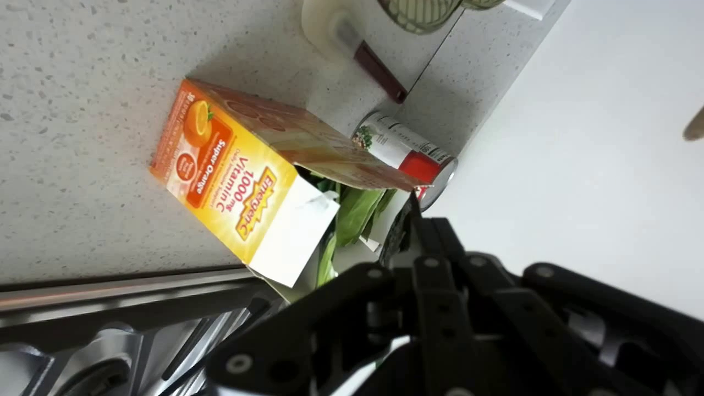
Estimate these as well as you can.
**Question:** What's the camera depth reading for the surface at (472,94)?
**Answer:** Roughly 49.3 cm

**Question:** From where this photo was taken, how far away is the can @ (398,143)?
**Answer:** Roughly 44.0 cm

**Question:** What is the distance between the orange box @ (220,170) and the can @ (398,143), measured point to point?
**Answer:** Roughly 24.5 cm

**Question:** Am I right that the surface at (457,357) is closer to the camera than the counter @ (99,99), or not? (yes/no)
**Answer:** Yes

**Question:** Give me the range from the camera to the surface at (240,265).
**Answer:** Roughly 44.0 cm

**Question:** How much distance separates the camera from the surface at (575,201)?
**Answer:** Roughly 47.4 cm

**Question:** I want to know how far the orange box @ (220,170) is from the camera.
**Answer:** Roughly 23.3 cm

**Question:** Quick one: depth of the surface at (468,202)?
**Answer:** Roughly 51.8 cm

